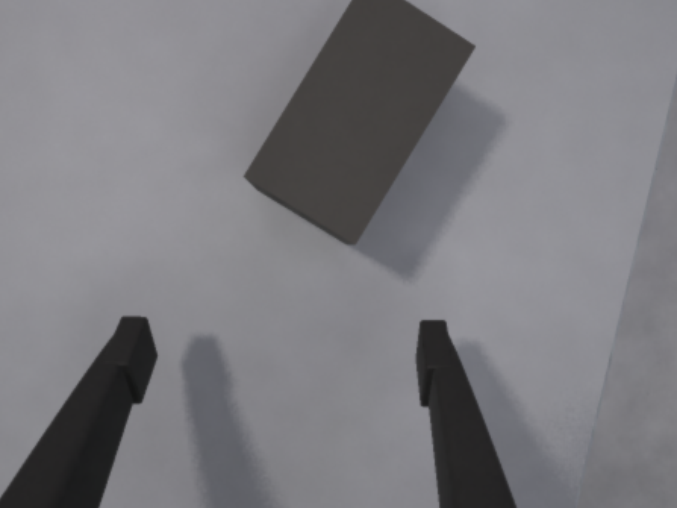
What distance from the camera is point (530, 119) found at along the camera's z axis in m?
0.18

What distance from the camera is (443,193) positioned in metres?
0.17

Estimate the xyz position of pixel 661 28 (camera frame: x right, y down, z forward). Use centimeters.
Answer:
(9.7, -6.8, 17.7)

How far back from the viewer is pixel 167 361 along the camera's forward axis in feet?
0.56

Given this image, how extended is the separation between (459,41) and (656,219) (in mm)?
870

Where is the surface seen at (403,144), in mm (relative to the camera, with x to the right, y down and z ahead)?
(15, -25, 139)

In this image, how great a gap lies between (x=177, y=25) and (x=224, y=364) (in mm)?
97

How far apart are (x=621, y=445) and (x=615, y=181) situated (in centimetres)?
84.7

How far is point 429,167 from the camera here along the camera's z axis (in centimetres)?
17.4

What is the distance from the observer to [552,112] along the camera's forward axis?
176 millimetres

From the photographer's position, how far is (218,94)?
17.1 centimetres

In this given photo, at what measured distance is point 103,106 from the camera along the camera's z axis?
17.0 cm

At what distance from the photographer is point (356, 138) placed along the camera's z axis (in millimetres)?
138
